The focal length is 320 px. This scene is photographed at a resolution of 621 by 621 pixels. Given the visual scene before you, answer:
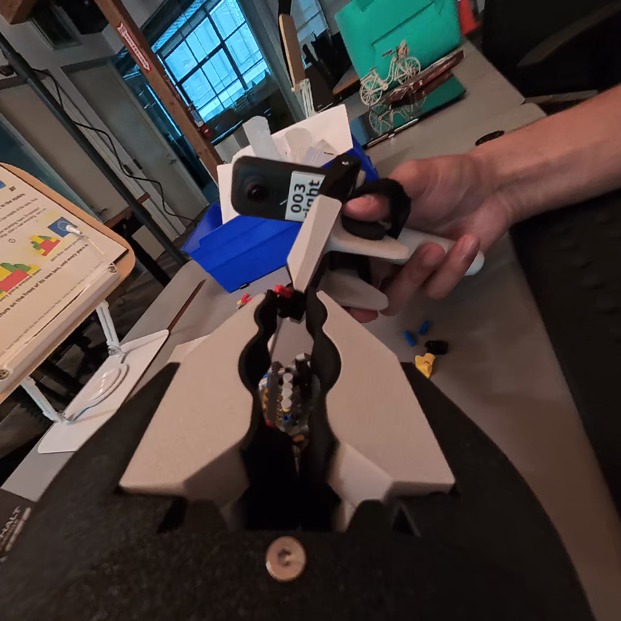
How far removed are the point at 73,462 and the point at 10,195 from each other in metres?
0.554

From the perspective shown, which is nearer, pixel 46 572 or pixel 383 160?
pixel 46 572

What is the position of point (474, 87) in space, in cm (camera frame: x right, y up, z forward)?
(32.4, 44.2, 70.7)

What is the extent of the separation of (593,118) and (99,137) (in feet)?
18.472

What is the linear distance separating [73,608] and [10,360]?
411mm

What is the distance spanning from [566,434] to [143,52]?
493.8 centimetres

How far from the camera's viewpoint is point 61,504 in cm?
5.5

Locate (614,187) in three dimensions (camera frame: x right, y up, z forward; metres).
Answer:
(0.214, 0.085, 0.251)

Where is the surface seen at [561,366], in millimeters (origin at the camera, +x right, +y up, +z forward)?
(144, -34, 194)

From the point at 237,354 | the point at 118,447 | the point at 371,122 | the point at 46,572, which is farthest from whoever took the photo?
the point at 371,122

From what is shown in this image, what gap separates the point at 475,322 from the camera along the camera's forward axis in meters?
0.255

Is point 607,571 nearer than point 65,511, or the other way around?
point 65,511

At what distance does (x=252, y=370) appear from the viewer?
0.097m

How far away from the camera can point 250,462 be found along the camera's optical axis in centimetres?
6.8

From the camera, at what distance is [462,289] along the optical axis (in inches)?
11.36

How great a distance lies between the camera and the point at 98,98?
15.115 ft

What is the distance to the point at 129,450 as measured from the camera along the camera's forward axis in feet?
0.216

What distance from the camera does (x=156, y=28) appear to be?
16.357 feet

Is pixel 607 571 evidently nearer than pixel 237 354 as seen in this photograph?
No

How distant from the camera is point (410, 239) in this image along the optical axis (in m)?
0.223

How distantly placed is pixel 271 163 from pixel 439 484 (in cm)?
25.5

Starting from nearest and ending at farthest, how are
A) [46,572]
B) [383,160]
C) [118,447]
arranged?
[46,572] → [118,447] → [383,160]

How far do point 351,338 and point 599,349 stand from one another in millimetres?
157
